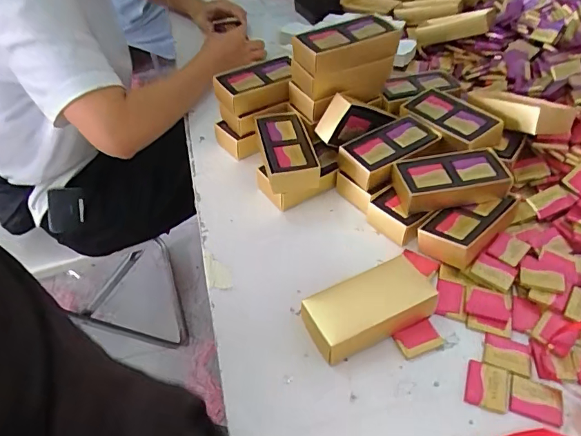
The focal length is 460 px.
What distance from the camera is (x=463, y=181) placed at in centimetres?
49.8

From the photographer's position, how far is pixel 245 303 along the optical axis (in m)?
0.460

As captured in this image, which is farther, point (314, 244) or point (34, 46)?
point (34, 46)

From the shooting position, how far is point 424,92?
598 mm

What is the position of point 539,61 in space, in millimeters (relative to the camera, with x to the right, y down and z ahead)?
(369, -231, 678)

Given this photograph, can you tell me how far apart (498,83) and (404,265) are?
1.295 ft

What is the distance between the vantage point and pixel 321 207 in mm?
551

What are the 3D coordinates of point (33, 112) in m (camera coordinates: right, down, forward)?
(-0.405, -0.167, 0.721)

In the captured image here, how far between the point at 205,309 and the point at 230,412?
1009mm

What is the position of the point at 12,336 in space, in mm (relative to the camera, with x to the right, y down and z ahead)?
(-151, 64, 248)

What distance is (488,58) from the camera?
733 millimetres

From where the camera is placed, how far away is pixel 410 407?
380mm

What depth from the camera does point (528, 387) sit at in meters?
0.385

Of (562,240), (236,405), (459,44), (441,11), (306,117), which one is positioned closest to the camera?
(236,405)

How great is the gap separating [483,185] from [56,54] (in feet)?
1.871

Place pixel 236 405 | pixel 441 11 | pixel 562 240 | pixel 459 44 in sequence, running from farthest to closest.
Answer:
1. pixel 441 11
2. pixel 459 44
3. pixel 562 240
4. pixel 236 405

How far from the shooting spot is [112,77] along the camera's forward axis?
635 mm

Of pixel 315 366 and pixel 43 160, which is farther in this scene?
pixel 43 160

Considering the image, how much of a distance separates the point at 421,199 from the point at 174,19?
30.41 inches

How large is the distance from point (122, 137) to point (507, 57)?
1.935 feet

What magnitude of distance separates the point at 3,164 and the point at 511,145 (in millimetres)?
830

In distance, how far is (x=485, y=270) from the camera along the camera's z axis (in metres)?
0.462

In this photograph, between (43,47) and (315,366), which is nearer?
(315,366)
